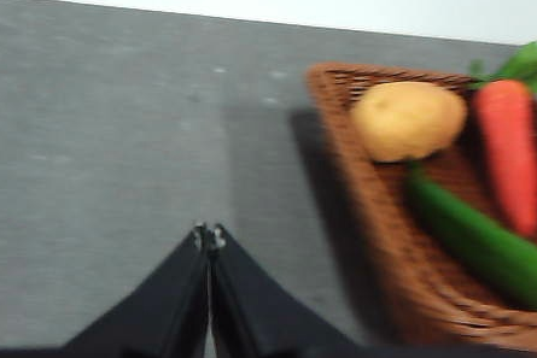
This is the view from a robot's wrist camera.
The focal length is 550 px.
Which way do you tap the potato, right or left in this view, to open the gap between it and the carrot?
Left
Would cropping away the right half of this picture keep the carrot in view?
No
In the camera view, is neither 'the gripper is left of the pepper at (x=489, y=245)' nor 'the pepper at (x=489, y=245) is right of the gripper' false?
Yes
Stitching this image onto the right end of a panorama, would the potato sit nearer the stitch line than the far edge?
No
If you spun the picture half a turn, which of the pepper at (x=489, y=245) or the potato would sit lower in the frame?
The potato
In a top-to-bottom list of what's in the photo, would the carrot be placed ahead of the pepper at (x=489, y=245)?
Yes
